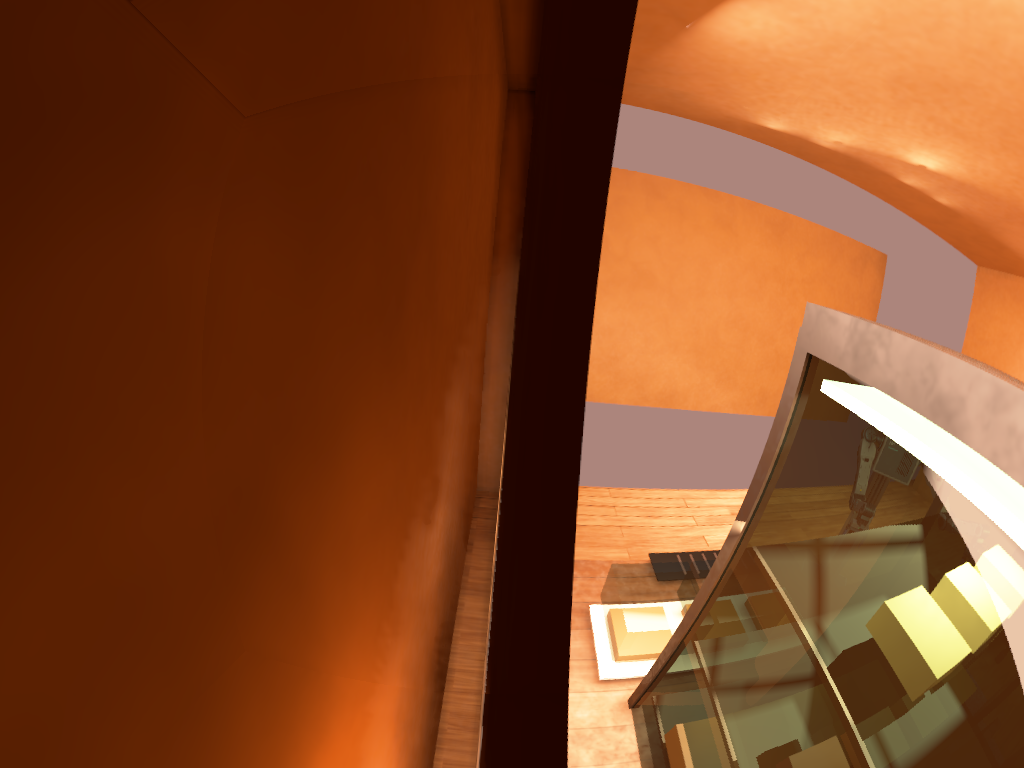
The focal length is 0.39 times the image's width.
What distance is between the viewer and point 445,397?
4.109 ft

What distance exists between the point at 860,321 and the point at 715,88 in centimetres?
223.5

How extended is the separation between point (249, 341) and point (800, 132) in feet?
10.56

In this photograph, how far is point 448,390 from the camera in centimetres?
130.4

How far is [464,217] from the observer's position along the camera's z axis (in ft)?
4.05

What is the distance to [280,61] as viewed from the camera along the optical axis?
7.57 inches

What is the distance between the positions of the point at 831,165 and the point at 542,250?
382.4 cm

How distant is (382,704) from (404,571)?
313 millimetres

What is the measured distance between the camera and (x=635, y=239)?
4.84 meters

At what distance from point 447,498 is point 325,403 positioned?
3.832 ft

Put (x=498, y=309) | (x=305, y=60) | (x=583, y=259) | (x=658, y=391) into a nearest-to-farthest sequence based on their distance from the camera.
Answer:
(x=583, y=259) < (x=305, y=60) < (x=498, y=309) < (x=658, y=391)

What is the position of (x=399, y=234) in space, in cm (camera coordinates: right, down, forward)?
(-18.1, -24.0, 58.7)

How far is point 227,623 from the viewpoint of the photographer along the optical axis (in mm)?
205

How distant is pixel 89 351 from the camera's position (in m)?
0.11

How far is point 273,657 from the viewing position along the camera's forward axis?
0.26 m

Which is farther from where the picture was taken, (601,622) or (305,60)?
(601,622)

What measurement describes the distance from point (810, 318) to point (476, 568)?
2.59m

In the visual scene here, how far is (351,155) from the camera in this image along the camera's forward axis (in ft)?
1.19

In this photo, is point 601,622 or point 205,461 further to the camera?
point 601,622

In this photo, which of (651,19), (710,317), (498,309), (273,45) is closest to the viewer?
(273,45)

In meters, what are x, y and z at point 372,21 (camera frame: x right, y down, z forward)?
(-0.162, -0.421, 0.300)

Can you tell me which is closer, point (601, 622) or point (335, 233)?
point (335, 233)

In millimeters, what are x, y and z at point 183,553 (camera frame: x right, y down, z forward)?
(-208, 107, 173)
